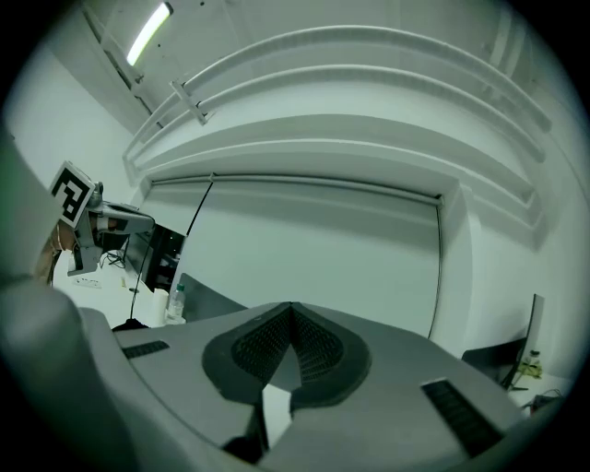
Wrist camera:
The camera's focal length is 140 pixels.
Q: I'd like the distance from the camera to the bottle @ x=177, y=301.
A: 44.0 centimetres
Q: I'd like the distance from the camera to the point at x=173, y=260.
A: 172.2 centimetres
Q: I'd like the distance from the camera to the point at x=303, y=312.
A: 9.3 centimetres
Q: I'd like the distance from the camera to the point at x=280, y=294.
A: 68.5 centimetres
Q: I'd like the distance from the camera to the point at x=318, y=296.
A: 64.1 centimetres
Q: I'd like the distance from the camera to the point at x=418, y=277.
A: 54.9 centimetres
